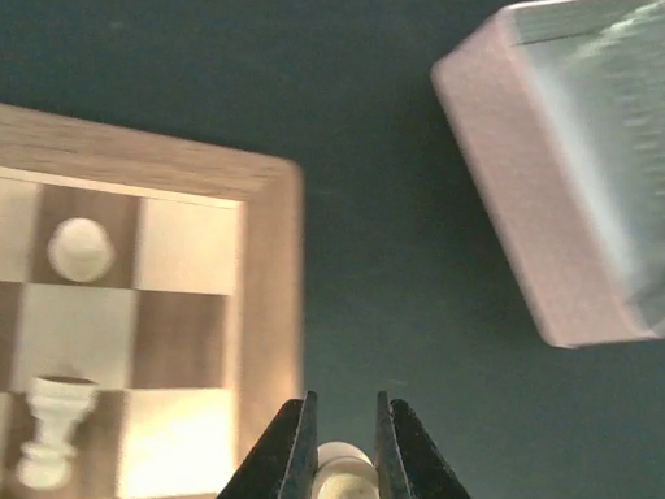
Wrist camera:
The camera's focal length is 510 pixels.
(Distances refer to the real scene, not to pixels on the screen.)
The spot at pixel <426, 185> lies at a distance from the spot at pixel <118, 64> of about 5.8 inches.
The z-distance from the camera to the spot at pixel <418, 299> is 9.4 inches.
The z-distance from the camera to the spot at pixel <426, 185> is 10.1 inches.
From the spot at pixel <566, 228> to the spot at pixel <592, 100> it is 6.0 inches.
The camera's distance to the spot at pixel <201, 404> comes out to 6.4 inches.
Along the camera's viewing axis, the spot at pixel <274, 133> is 8.9 inches out.
